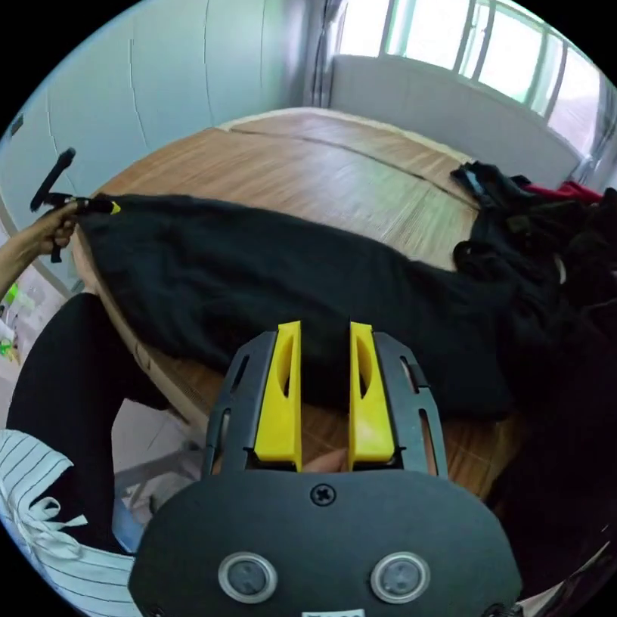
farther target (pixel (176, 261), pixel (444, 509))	pixel (176, 261)
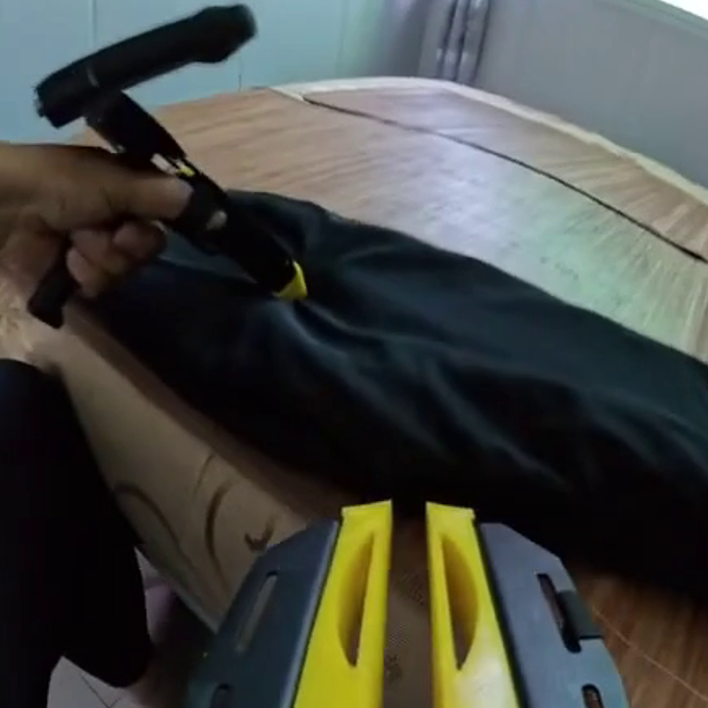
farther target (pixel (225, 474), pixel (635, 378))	pixel (635, 378)
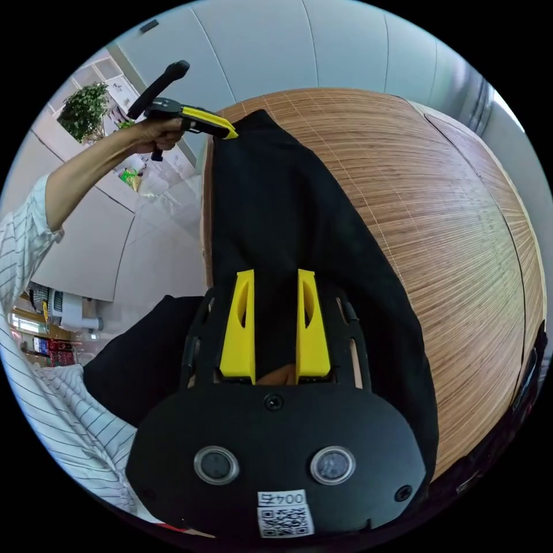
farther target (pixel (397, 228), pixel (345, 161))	pixel (345, 161)
